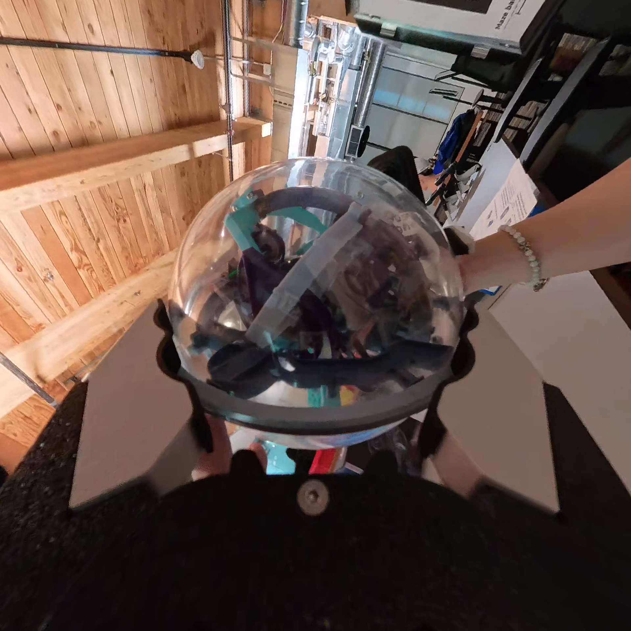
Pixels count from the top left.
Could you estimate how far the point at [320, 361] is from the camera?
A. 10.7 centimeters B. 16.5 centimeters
A
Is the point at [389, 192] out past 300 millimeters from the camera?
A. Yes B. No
B
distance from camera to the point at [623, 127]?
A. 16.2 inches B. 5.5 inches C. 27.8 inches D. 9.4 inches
C
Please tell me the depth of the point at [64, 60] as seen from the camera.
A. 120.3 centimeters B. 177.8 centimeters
B
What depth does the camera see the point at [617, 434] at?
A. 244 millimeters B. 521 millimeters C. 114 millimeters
A
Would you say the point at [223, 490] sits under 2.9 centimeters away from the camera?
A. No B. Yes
A
